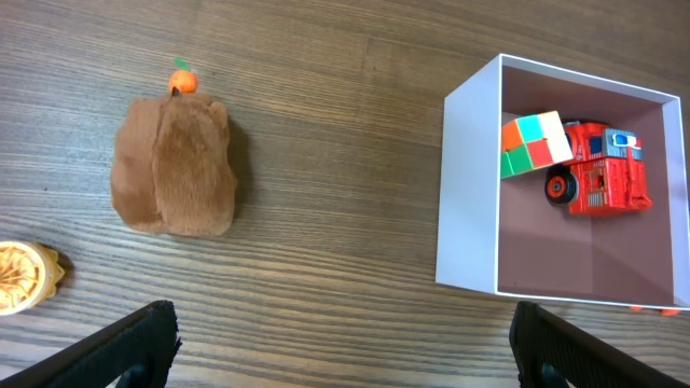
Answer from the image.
**For a person facing the camera, which one is on their left, the brown plush toy or the coloured cube located at (535, 146)?
a. the brown plush toy b. the coloured cube**
b

**If a spotlight sweeping sideways lit the brown plush toy first and then the coloured cube located at (535, 146), which way was it moving, right or left?
a. left b. right**
b

**In a camera coordinate system whose z axis points into the scene, would the coloured cube located at (535, 146) sit at a higher z than the brown plush toy?
a. yes b. no**
a

**Subtracting the camera distance of the brown plush toy from that of the coloured cube located at (535, 146), is the result positive or negative?
a. negative b. positive**
b

